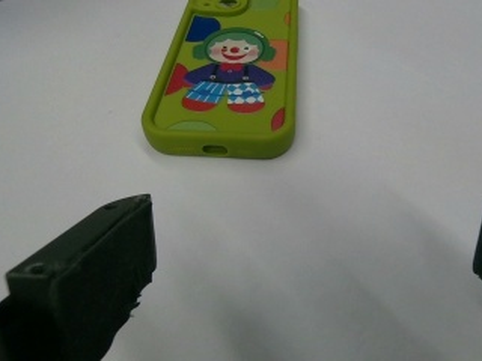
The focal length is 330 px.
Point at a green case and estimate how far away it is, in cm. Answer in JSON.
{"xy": [219, 113], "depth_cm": 16.4}
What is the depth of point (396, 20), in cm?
23.3
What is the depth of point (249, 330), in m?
0.12
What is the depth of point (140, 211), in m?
0.08
